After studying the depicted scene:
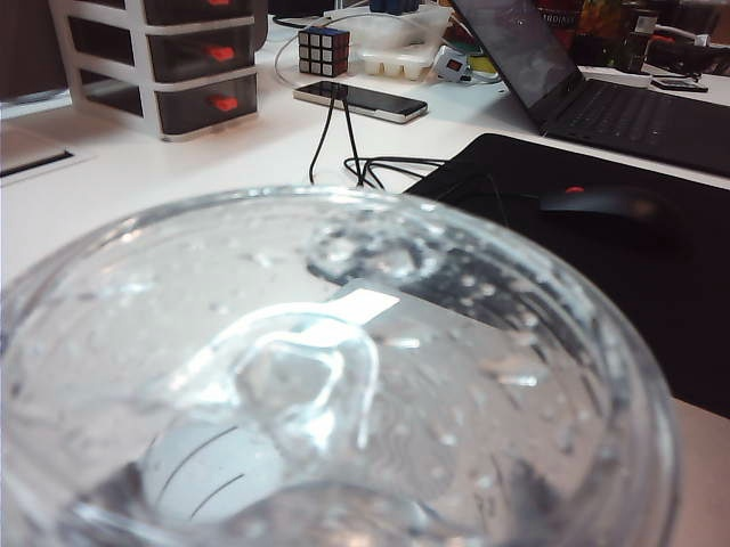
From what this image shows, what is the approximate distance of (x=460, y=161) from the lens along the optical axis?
51.6 cm

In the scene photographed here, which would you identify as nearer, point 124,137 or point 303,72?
point 124,137

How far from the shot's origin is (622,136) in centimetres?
59.7

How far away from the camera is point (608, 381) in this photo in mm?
256

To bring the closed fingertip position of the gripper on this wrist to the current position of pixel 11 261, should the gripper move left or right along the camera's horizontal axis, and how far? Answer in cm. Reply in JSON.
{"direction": "left", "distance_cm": 21.7}

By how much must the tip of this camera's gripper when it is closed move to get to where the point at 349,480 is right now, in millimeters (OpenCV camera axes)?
(0, 41, 104)

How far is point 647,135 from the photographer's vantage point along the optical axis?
608mm

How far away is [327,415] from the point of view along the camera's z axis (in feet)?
0.737

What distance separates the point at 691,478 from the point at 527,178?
1.097 ft

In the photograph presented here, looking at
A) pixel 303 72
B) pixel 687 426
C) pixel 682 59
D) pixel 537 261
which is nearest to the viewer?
pixel 687 426

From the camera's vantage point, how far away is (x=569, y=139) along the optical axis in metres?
0.598

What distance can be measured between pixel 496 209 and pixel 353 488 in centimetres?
29.1

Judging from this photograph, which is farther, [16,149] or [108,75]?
[108,75]

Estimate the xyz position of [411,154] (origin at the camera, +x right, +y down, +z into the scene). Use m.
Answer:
(0.038, -0.125, 0.537)

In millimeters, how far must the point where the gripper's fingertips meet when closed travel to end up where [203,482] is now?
125

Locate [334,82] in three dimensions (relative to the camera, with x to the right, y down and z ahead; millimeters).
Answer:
(-58, -280, 754)

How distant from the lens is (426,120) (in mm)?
639

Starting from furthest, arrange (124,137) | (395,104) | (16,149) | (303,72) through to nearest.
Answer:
(303,72), (395,104), (124,137), (16,149)

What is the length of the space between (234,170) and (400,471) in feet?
1.137

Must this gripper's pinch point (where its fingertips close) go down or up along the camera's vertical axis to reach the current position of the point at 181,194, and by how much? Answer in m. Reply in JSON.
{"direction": "up", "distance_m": 0.103}

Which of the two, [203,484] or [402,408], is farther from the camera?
[402,408]

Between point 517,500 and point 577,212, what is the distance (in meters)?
0.272

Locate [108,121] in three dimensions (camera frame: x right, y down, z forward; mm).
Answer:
(-279, -161, 546)

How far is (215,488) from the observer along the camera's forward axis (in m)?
0.196

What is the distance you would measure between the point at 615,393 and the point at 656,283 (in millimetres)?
132

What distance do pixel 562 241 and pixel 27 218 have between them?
389mm

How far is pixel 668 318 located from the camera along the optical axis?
0.313m
